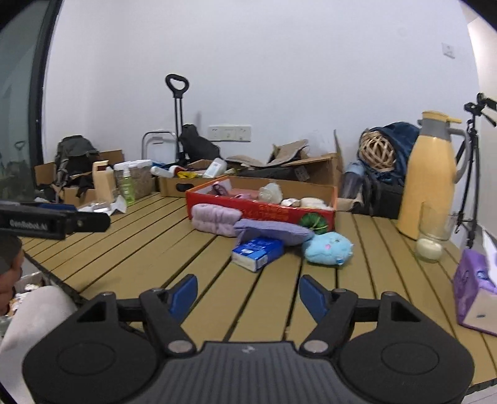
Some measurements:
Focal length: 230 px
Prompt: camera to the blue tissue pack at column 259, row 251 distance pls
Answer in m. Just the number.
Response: 0.360

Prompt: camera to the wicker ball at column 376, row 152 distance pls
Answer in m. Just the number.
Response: 0.871

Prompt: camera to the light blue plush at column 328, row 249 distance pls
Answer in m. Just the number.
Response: 0.350

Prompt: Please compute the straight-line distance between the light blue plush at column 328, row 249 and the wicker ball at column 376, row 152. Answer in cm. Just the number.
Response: 76.6

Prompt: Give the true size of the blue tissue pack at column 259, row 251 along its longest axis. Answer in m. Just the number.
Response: 0.085

